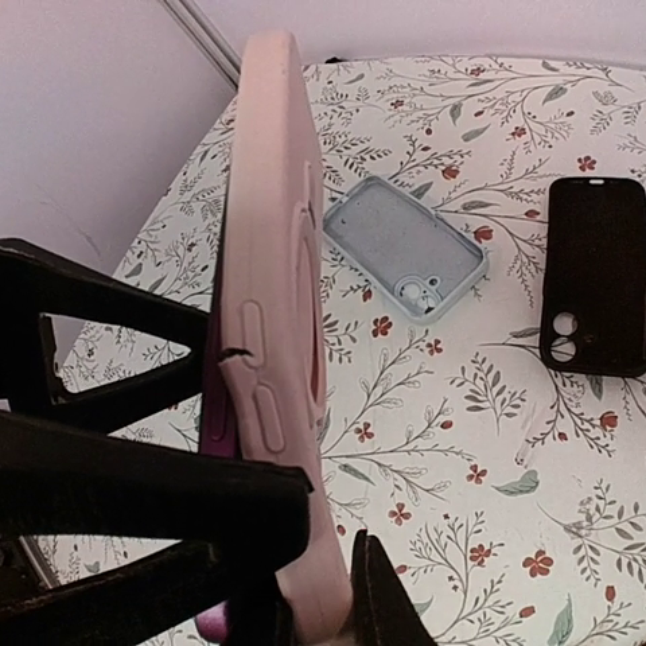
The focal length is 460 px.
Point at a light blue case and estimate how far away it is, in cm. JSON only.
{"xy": [423, 263], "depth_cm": 33.9}
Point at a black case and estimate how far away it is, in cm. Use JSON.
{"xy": [600, 279], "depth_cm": 26.4}
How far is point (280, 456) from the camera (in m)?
0.073
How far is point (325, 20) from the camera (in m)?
0.499
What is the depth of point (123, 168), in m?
0.598
